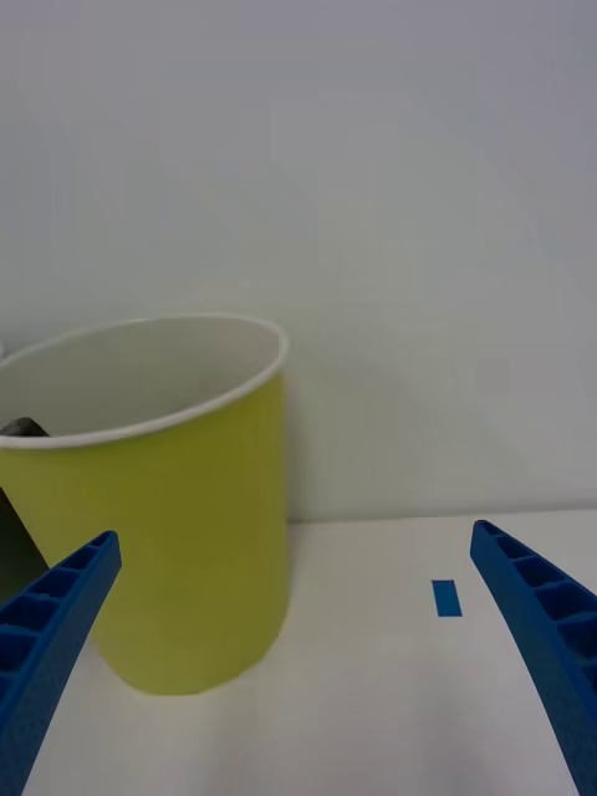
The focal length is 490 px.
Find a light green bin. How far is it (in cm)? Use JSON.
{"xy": [167, 522], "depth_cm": 26.8}
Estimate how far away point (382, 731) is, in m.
0.309
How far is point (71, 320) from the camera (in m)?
0.415
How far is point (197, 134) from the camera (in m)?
0.351
